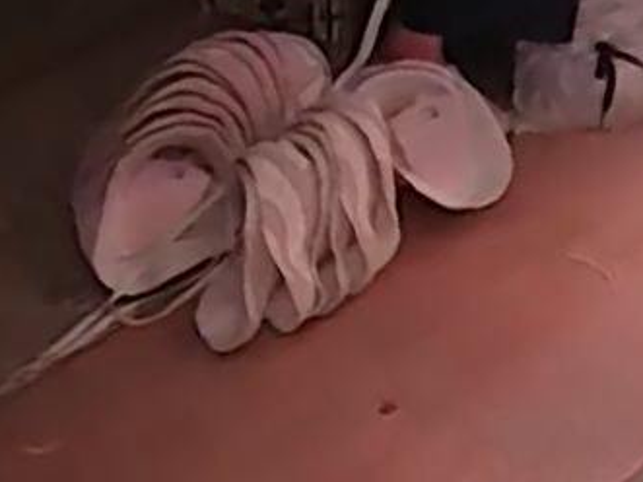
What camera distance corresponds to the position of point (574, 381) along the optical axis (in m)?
1.299

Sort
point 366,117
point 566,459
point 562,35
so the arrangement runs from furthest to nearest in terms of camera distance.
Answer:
point 562,35, point 366,117, point 566,459

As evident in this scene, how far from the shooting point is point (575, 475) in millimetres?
1216

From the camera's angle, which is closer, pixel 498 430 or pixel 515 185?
pixel 498 430

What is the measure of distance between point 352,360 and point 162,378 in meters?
0.203

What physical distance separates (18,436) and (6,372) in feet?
0.239

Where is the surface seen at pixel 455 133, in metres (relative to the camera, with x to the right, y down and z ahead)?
(0.161, -0.131, 1.535)

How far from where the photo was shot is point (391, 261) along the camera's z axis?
142.4 cm

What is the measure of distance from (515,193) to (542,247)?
93 mm

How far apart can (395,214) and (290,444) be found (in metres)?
0.332

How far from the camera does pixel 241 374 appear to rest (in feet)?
4.355

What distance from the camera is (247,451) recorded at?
124.6cm

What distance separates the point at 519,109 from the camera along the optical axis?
1687 millimetres

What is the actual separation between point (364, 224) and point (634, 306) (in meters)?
0.303

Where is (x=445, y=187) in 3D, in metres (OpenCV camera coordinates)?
(0.147, -0.064, 1.510)

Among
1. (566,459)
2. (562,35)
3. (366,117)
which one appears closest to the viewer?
(566,459)

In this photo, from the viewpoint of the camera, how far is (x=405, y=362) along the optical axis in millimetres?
1322

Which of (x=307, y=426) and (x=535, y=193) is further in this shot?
(x=535, y=193)

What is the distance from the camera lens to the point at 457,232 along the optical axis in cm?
148.7

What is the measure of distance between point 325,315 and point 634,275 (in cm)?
35.6

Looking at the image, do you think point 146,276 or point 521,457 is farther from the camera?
point 146,276

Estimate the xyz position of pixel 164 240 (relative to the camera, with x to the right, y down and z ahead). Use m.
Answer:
(-0.186, -0.001, 1.465)

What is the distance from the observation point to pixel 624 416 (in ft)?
4.153
